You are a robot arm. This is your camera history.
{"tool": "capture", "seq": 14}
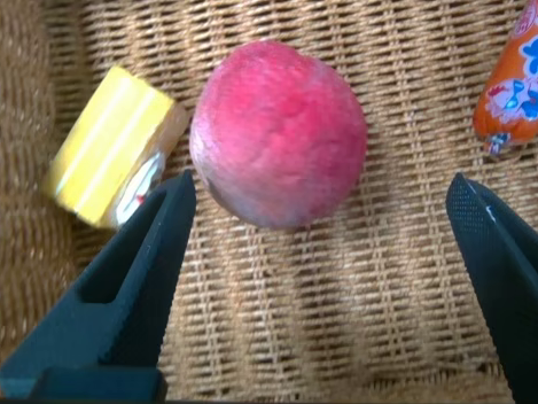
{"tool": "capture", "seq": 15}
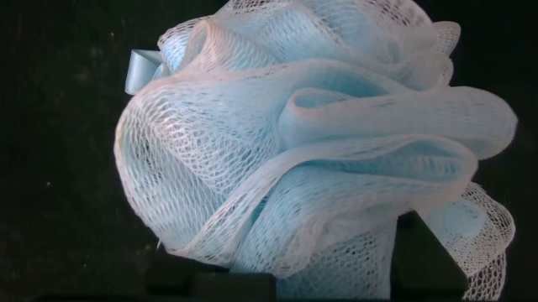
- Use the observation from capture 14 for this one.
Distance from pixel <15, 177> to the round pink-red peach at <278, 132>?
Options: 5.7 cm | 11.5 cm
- 11.5 cm
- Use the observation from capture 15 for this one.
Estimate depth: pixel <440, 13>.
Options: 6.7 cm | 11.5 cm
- 11.5 cm
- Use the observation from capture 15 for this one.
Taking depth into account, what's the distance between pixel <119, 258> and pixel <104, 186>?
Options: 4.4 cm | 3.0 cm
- 4.4 cm
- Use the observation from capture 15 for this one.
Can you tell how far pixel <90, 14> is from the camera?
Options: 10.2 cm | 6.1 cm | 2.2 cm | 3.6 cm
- 10.2 cm
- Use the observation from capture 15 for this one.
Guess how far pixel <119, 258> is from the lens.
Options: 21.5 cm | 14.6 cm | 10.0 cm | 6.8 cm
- 14.6 cm
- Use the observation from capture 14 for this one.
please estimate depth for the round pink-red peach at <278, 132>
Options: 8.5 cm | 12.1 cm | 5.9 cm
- 12.1 cm
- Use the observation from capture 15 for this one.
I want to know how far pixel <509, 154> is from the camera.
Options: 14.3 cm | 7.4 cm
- 14.3 cm
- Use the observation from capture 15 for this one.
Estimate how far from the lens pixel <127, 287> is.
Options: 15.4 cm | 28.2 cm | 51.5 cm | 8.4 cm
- 15.4 cm
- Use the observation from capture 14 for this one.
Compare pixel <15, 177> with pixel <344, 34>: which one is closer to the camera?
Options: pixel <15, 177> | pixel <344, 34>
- pixel <15, 177>
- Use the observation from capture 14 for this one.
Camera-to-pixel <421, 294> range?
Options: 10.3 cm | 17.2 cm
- 17.2 cm
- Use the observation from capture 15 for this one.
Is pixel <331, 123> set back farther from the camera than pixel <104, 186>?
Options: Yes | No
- No
